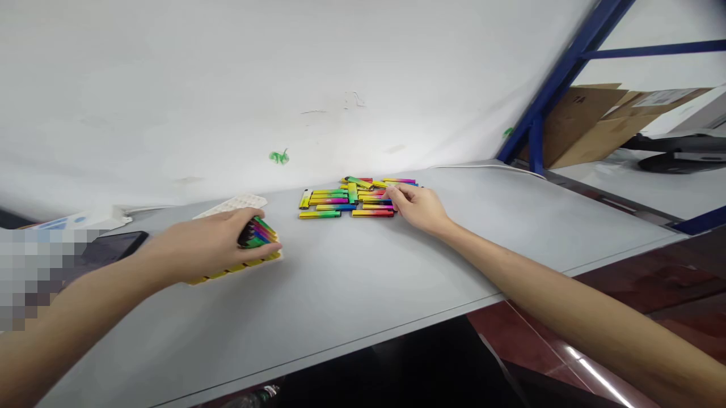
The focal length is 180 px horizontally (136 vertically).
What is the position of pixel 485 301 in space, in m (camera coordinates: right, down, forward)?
(0.147, 0.159, 0.224)

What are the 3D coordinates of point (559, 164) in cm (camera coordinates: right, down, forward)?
(53.3, -14.5, 49.9)

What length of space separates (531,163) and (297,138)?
1.999 feet

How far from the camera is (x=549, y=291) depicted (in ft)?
0.621

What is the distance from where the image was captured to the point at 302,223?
0.343m

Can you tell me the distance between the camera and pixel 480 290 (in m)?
0.234

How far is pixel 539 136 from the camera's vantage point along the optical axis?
1.545 feet

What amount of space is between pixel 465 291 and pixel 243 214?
317 mm

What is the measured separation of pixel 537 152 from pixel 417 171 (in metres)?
0.320

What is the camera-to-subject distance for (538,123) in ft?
1.503

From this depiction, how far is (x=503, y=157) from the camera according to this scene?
555 mm

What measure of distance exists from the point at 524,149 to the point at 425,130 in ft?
1.142

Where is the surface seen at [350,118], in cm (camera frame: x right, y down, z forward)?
(-3.3, -23.0, 36.5)

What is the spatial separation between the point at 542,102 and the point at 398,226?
526 mm

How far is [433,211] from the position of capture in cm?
26.5

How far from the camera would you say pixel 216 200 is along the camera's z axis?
0.413m

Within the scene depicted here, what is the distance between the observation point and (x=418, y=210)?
0.267 m

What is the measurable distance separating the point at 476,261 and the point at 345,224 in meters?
0.216
